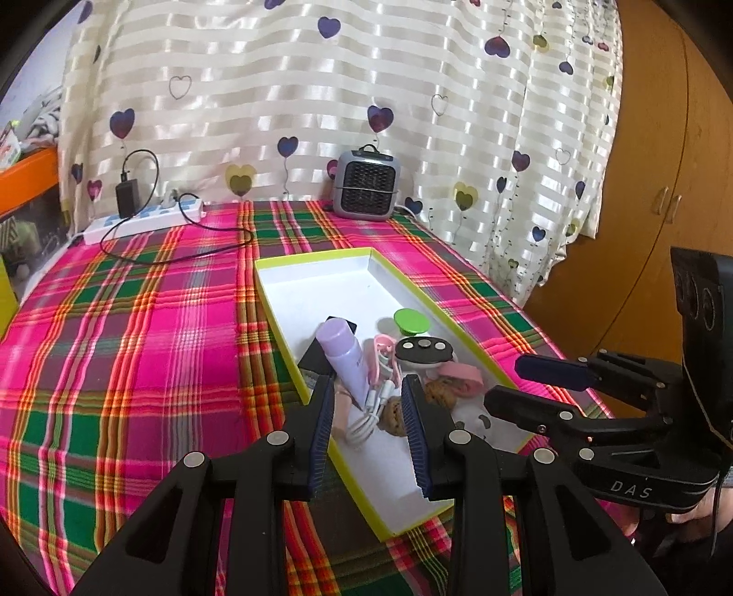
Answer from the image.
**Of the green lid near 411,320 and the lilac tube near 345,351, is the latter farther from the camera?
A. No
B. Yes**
A

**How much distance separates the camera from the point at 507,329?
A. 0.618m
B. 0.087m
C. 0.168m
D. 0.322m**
D

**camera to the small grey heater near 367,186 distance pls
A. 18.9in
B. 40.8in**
A

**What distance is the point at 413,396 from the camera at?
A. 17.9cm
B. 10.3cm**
B

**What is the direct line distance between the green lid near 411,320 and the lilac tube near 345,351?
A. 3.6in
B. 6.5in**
A

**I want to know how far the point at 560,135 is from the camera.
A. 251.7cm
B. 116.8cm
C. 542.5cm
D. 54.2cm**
D

